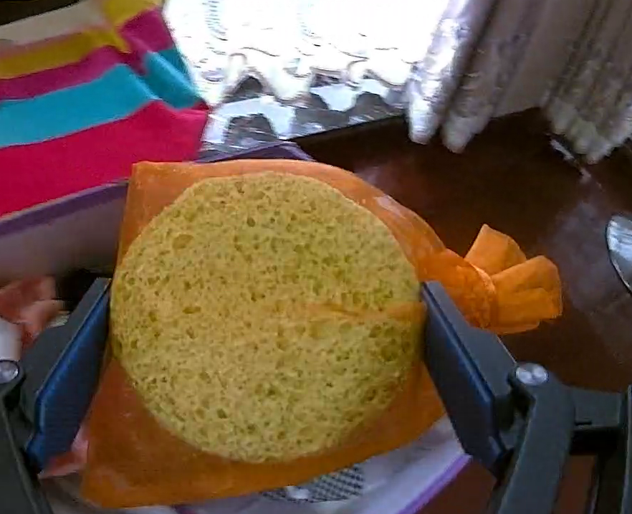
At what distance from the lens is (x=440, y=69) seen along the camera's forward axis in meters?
1.113

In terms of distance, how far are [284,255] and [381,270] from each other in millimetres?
23

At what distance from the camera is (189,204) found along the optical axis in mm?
106

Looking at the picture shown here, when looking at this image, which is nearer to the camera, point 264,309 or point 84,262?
point 264,309

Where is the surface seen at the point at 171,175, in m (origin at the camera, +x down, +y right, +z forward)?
(-0.023, -0.043, 0.125)

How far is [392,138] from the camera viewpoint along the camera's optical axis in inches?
52.47

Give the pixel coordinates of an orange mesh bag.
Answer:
[263, 313]

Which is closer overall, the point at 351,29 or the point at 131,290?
the point at 131,290

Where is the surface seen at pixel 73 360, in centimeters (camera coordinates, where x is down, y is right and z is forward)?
(2.4, -4.8, 8.0)

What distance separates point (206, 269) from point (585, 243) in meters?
1.447

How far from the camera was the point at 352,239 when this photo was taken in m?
0.106

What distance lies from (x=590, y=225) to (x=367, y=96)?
87.6 centimetres

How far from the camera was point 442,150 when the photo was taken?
1358 millimetres

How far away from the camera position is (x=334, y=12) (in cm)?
90.2

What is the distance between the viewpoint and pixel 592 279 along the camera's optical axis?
1.147 m

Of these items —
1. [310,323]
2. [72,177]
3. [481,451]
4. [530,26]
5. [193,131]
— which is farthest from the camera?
[530,26]

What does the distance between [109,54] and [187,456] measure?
362mm

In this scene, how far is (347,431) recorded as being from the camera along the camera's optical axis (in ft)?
0.309
